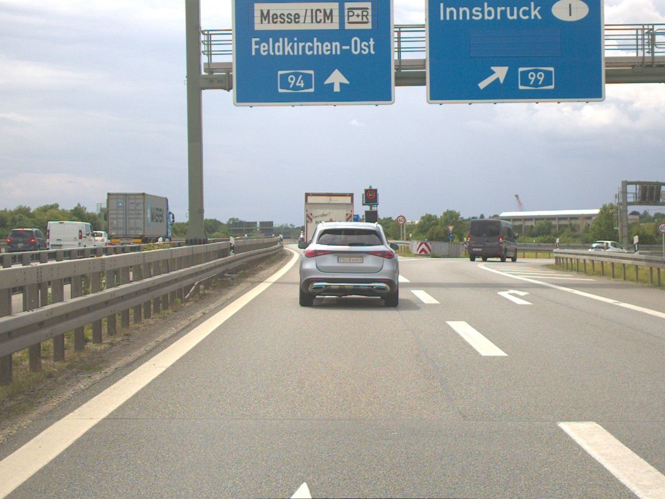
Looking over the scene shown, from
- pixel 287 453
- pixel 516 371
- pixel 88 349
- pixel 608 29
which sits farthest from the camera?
pixel 608 29

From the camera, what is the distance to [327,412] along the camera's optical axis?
11.6m

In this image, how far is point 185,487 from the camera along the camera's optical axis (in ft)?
27.0

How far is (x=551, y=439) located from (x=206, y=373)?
5367 mm

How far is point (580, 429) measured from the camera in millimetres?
10682

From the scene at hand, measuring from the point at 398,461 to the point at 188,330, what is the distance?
12664mm

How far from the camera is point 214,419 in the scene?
11.1 m

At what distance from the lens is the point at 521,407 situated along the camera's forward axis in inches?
474

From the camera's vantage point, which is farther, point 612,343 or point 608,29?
point 608,29

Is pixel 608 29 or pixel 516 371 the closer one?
pixel 516 371

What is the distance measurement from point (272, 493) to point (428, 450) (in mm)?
1844

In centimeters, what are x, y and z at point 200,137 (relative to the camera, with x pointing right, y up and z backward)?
(-394, 331, -4234)

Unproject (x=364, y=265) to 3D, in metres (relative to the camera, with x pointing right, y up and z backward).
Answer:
(0.58, -0.29, -25.62)

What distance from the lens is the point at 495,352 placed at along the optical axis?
17.4 meters

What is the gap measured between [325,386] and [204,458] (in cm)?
431

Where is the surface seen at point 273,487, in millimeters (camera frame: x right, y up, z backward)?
(-339, -1368, -8239)

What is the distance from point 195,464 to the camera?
898cm

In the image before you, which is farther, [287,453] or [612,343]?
[612,343]

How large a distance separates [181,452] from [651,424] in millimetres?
3746

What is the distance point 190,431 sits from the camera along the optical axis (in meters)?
10.6

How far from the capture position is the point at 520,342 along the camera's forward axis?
18981 mm

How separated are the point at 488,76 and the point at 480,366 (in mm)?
27384

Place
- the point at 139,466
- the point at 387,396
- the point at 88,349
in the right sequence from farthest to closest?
1. the point at 88,349
2. the point at 387,396
3. the point at 139,466
